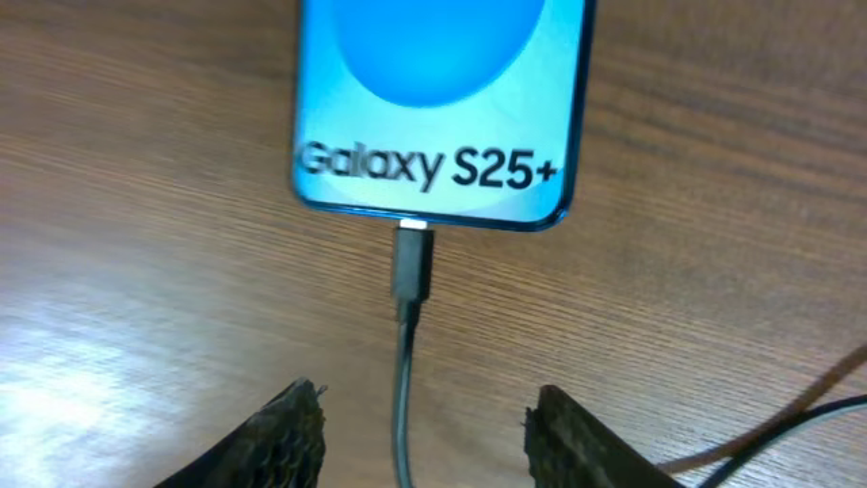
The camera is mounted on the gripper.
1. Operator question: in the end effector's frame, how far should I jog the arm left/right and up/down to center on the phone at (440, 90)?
Right by 0.003 metres, up by 0.061 metres.
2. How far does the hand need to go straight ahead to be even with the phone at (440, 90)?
0.038 metres.
